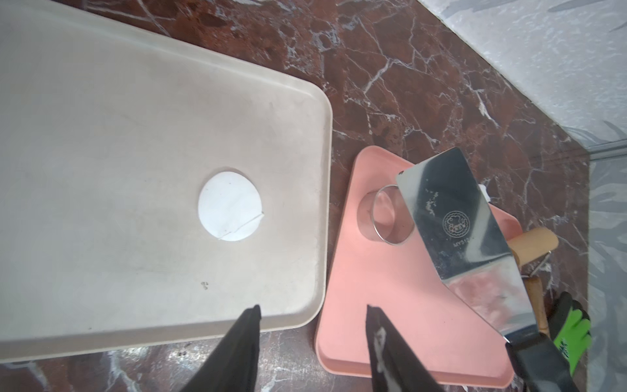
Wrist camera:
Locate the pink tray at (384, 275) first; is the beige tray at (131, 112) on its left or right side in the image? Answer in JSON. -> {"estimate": "left"}
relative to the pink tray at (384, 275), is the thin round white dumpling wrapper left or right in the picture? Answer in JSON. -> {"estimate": "left"}
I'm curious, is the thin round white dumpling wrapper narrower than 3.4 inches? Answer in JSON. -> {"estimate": true}
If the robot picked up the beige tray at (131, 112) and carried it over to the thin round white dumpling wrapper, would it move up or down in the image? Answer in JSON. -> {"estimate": "down"}
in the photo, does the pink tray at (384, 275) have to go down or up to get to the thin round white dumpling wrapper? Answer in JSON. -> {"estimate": "up"}
